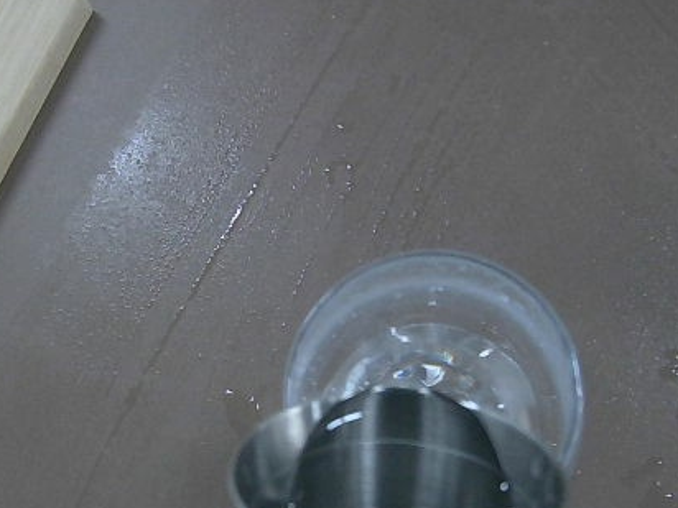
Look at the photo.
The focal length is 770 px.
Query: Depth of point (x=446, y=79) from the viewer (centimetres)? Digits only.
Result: 40.4
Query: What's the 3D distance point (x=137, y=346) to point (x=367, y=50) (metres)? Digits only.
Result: 0.196
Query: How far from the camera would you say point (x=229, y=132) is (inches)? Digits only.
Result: 16.1
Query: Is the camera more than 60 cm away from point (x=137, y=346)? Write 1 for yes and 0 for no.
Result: 0
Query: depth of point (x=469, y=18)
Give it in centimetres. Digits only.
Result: 41.5
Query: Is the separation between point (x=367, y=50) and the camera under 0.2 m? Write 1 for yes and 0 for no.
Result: 0
